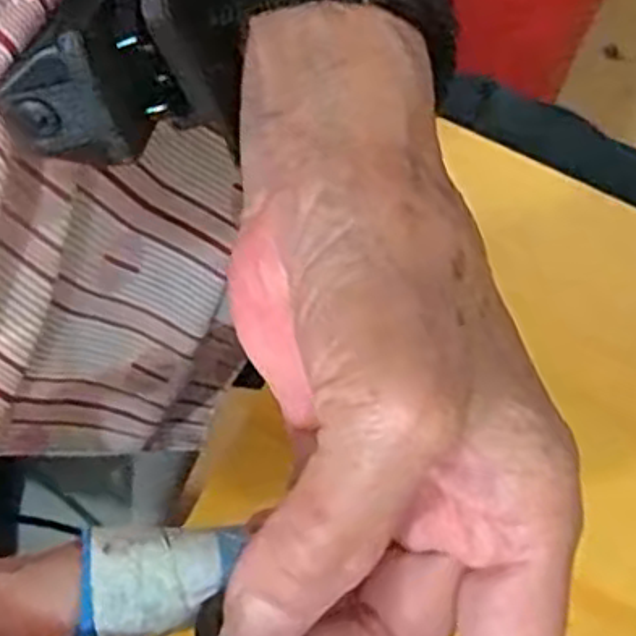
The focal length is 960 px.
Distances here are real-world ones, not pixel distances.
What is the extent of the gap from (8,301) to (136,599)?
0.358ft

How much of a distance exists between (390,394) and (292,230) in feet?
0.15

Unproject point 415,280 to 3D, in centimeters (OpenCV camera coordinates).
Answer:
(1.7, -0.7, 17.2)

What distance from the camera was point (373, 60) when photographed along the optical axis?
7.86 inches

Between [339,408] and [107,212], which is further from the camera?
[107,212]

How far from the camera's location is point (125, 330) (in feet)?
1.10

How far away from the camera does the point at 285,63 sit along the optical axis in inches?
8.44

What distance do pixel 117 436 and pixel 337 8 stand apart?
21.2cm

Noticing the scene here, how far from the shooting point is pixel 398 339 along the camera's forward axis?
0.545 feet

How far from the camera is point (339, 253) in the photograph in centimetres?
17.9

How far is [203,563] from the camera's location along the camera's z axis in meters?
0.19

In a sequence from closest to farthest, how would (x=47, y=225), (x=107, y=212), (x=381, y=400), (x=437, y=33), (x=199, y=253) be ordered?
1. (x=381, y=400)
2. (x=437, y=33)
3. (x=47, y=225)
4. (x=107, y=212)
5. (x=199, y=253)

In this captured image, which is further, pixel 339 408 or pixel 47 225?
pixel 47 225

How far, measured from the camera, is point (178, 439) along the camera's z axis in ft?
1.35

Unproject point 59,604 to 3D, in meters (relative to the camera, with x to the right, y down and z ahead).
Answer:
(-0.051, 0.056, 0.184)

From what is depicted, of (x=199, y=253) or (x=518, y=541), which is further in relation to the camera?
(x=199, y=253)

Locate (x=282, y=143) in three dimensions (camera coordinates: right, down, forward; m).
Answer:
(-0.008, -0.037, 0.204)

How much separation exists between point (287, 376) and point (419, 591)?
5.5 cm

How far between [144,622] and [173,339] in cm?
17.1

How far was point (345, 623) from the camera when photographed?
0.668 ft

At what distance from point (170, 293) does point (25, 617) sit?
0.561 feet

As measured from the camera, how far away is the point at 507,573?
0.637 ft

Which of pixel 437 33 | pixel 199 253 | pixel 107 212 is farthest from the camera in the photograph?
pixel 199 253
